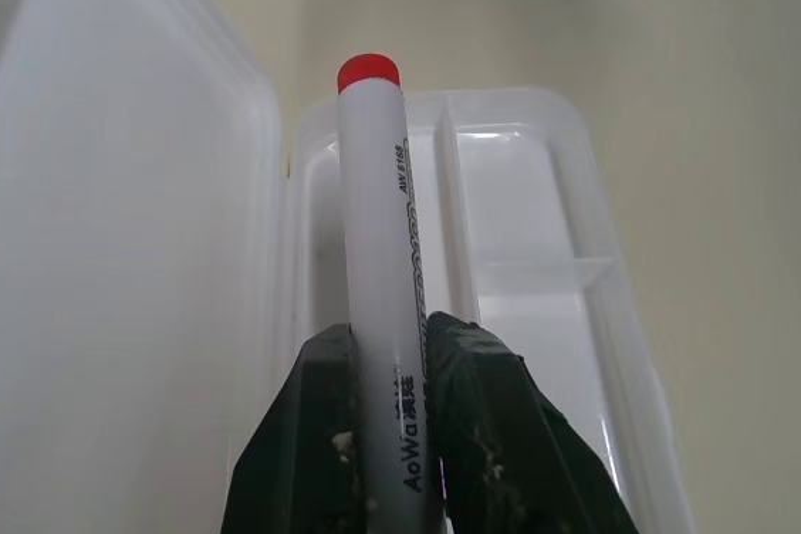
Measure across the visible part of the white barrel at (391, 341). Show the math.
Actual size ≈ 1.1 cm
Edges: (356, 344), (425, 340)
Apparent size = √((425 - 356)² + (344 - 340)²) = 69 px
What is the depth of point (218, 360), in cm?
13.1
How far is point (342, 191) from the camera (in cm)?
10.8
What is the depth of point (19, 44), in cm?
9.0
